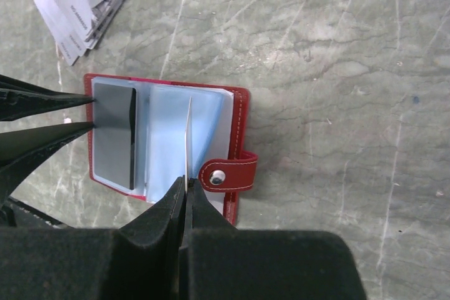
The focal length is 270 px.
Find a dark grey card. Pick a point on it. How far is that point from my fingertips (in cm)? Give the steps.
Where the fingertips would meet: pixel (188, 182), depth ≈ 14.9 cm
Dark grey card: pixel (115, 98), depth ≈ 22.0 cm
Forward = object depth - fingertip depth = 22.0 - 14.9 = 7.1 cm
Right of the fingertips ≈ -6.2 cm
Down from the fingertips ≈ -5.9 cm
Straight-line distance = sqrt(forward^2 + right^2 + down^2) = sqrt(7.1^2 + (-6.2)^2 + (-5.9)^2) = 11.1 cm
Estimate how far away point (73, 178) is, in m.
0.30
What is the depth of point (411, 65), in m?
0.13
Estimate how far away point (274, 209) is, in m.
0.18
